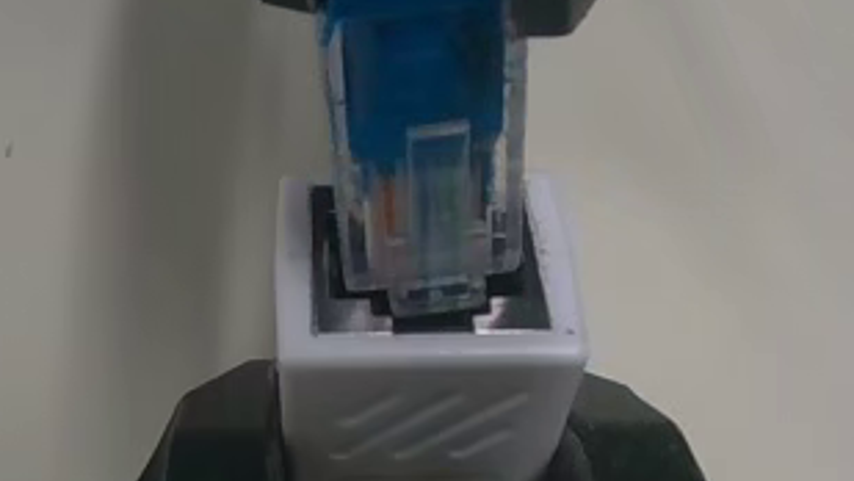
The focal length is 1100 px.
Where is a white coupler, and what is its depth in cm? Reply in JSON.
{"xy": [424, 413], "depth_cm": 7.6}
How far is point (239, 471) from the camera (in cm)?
7.4
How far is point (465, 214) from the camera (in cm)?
7.2
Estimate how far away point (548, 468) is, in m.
0.081
